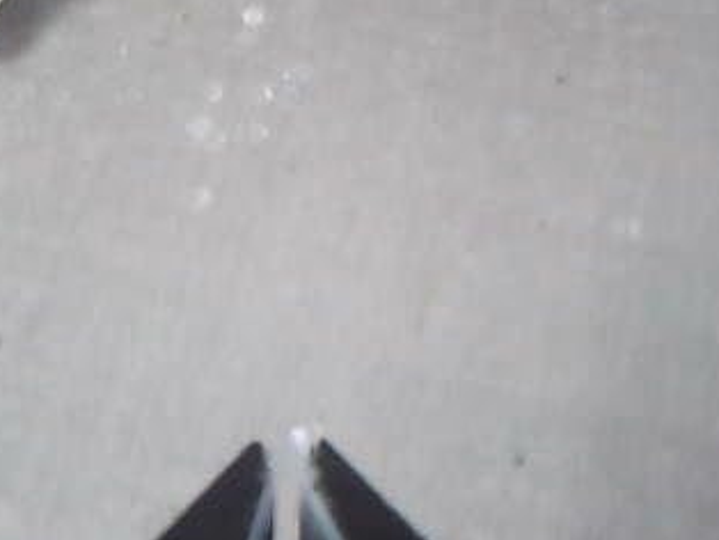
From where the picture was taken, the surface at (601, 396) is about 50.0 cm away.
The depth of the surface at (433, 163) is 56.7 cm.
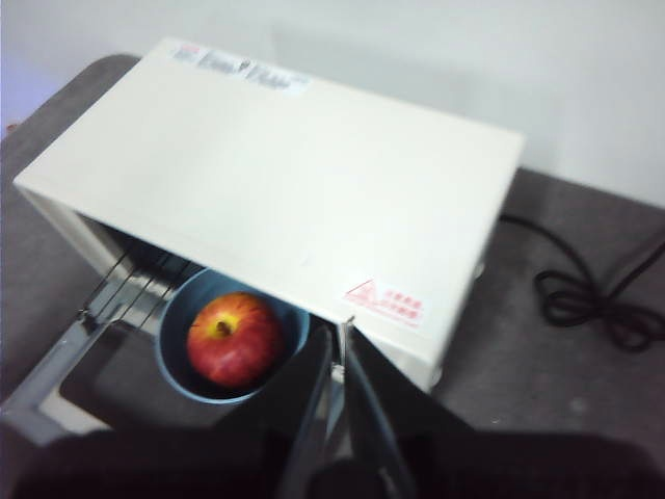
From where the picture was taken, the surface at (347, 108) is about 38.8 cm away.
The depth of the surface at (624, 204) is 57.0 cm.
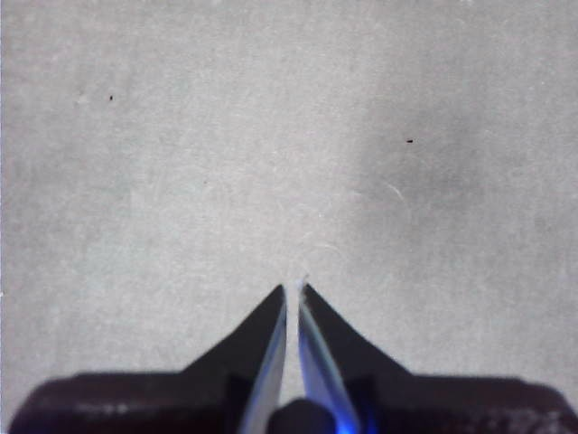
From where the picture was taken, the surface at (385, 26) is about 36.6 cm away.
The depth of the surface at (565, 156) is 35.2 cm.
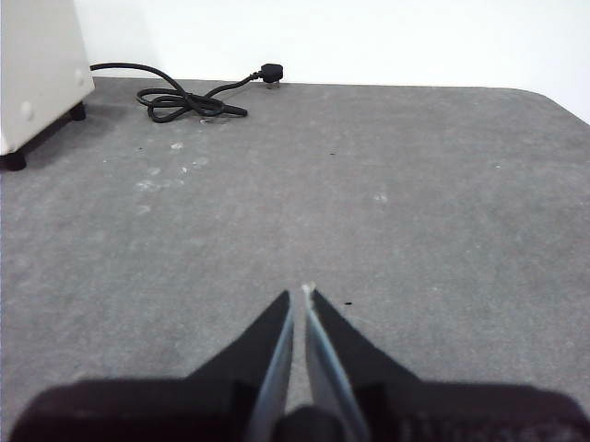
From where the picture was taken, the surface at (430, 224) is about 37.8 cm away.
The depth of the surface at (173, 286) is 29.9 cm.
